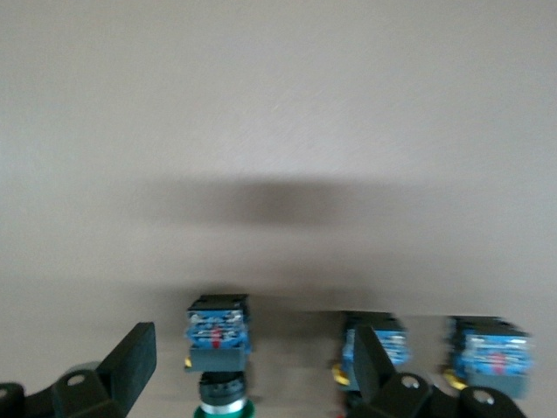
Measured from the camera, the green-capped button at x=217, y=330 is 201 mm away.
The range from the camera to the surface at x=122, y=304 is 231 mm.
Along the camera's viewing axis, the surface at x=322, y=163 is 215 mm out.
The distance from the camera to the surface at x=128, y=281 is 229 mm.
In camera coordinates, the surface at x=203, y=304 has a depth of 208 mm.
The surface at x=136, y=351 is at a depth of 130 mm.
